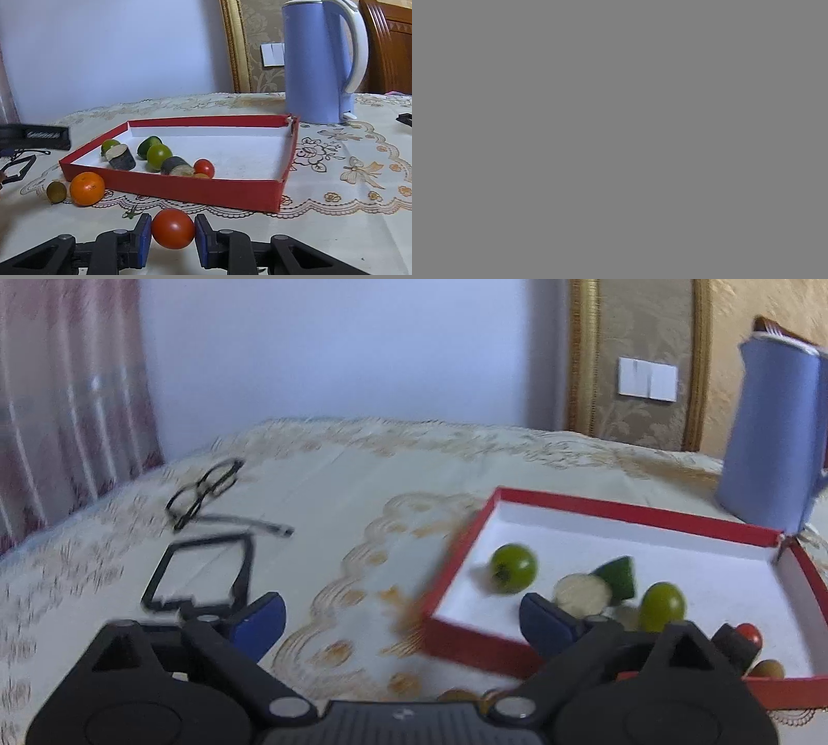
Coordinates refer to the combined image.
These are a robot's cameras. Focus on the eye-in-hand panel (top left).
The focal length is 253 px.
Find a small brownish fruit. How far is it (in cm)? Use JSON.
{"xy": [57, 192], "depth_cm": 30.8}
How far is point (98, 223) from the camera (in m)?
0.26
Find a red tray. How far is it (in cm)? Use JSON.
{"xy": [209, 188], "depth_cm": 23.8}
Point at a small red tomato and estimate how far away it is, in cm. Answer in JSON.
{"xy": [204, 167], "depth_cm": 28.6}
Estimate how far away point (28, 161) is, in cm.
51.2
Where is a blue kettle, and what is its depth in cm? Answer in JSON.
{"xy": [322, 59], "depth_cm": 35.7}
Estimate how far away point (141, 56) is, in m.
1.06
